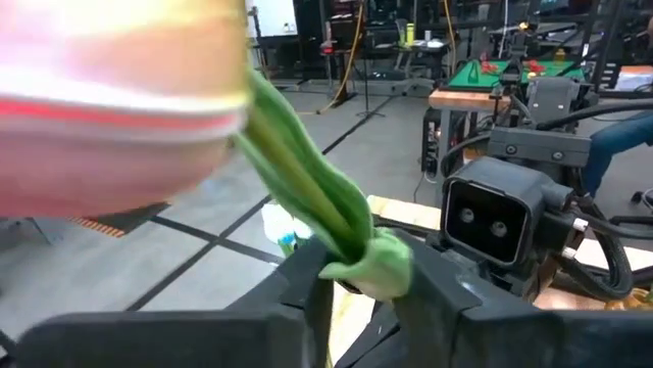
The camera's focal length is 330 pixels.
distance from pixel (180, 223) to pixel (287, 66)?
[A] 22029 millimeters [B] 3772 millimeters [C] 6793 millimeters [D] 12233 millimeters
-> B
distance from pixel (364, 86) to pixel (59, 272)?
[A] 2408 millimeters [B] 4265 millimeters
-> B
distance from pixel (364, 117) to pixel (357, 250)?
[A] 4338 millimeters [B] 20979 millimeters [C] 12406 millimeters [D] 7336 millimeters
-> A
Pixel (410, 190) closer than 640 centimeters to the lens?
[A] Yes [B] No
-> A
